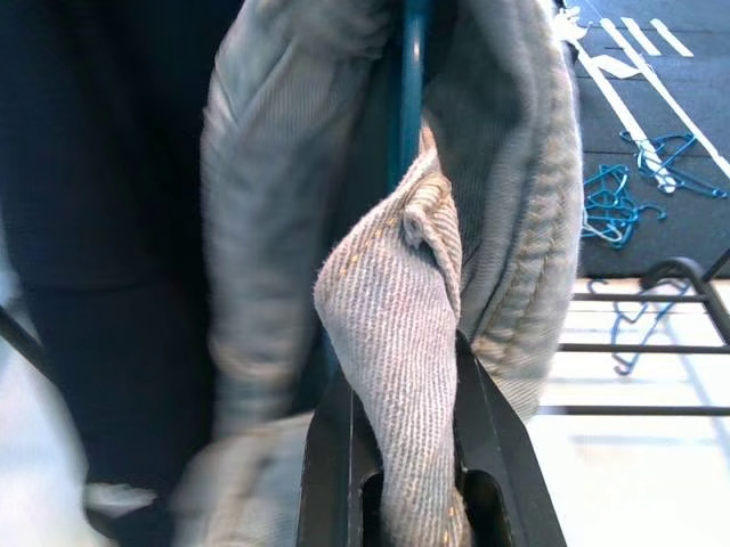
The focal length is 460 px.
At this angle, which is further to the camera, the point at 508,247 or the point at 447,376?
the point at 508,247

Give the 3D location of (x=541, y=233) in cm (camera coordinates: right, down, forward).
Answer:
(4.0, -0.8, 10.4)

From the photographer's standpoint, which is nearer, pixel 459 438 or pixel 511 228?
pixel 459 438

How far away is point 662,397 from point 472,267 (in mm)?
854

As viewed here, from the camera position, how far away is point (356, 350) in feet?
0.21

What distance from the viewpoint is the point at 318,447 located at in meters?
0.07

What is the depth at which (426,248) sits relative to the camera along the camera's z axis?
6.6 cm

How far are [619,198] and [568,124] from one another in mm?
1097

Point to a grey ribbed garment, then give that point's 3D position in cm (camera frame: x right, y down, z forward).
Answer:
[399,320], at (0.5, 0.7, 6.3)

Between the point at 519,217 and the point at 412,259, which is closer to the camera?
the point at 412,259

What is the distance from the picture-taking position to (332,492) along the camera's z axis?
0.06m

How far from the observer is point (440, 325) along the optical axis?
0.07 m

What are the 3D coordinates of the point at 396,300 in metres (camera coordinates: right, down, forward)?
(0.004, 0.004, 0.063)

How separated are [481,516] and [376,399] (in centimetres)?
2.1

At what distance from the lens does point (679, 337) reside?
836mm

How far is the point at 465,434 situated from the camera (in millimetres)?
67

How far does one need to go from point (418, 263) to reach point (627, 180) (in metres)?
1.21

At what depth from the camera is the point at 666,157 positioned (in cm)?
115.2

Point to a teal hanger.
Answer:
(410, 92)
